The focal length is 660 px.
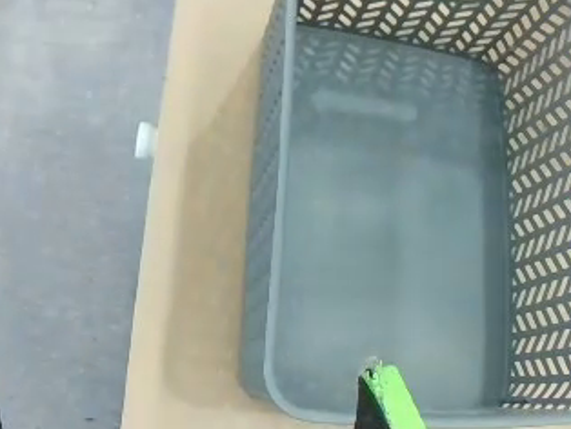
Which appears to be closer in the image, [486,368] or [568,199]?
[568,199]

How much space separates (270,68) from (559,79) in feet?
0.696

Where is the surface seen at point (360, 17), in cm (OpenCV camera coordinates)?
(5.9, -15.0, 48.7)

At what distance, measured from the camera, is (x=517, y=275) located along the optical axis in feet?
1.545

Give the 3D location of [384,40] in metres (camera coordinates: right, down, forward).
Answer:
(0.081, -0.138, 0.511)

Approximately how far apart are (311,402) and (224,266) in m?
0.107

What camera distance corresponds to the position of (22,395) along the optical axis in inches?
45.04

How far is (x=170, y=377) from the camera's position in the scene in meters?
0.407

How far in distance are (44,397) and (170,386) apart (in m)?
0.872

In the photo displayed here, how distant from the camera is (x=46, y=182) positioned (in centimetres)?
127.3

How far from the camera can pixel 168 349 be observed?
41.2 centimetres

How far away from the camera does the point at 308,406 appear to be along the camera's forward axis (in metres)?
0.419

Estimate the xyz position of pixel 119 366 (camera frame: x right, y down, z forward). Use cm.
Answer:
(-31.4, 29.2, 121.0)

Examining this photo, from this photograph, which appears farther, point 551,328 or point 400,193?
point 400,193

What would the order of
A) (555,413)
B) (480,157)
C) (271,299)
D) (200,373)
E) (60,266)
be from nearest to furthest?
(271,299)
(555,413)
(200,373)
(480,157)
(60,266)

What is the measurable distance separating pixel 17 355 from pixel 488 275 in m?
0.977

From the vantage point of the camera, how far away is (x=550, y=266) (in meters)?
0.434

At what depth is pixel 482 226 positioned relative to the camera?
488 mm

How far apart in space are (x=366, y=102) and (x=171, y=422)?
26.9 cm

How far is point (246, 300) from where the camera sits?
415 mm

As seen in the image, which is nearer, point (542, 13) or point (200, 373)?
point (200, 373)

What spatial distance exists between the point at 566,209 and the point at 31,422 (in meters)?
1.049

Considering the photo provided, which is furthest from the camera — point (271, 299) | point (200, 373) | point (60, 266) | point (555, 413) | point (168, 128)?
point (60, 266)
